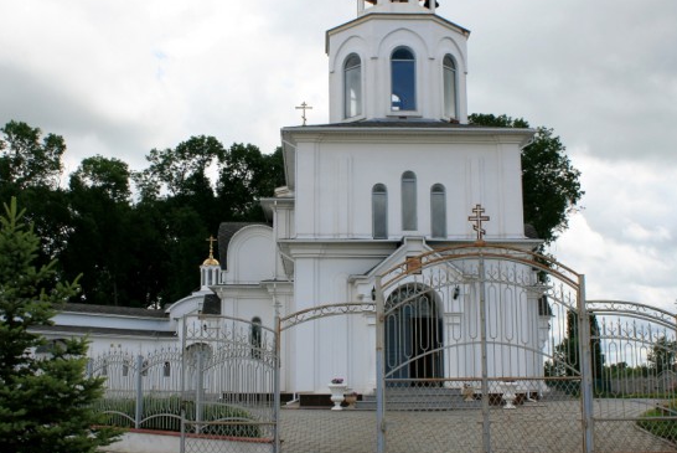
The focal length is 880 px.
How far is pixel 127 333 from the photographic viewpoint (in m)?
41.6

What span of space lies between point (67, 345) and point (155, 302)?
184ft

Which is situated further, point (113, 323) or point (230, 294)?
point (113, 323)

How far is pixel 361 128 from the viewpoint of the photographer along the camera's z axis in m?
27.3

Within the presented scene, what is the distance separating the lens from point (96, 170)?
200 ft

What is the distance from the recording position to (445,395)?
14.7 metres

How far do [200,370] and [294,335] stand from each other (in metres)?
14.9

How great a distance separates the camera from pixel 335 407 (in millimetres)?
21951

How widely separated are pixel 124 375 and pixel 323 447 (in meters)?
3.99

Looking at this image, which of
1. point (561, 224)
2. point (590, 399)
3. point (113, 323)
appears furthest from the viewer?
point (561, 224)

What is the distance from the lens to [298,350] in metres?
25.9

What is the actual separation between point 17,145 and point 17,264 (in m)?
51.2

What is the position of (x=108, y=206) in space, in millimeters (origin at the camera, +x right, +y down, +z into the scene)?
(-15248, -1318, 57954)

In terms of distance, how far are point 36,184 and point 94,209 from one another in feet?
12.9

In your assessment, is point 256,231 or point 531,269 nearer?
point 531,269

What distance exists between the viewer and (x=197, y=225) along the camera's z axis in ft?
195

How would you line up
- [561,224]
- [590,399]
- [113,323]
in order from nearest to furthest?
[590,399]
[113,323]
[561,224]

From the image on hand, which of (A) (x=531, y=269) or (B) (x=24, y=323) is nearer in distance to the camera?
(B) (x=24, y=323)

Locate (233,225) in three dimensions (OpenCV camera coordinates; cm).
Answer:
(-523, -7, 4375)

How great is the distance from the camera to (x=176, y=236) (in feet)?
199

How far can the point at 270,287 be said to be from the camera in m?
34.2

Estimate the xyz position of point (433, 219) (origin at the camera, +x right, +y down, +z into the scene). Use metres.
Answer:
(2.99, -0.24, 27.82)

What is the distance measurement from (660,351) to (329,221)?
14364 millimetres
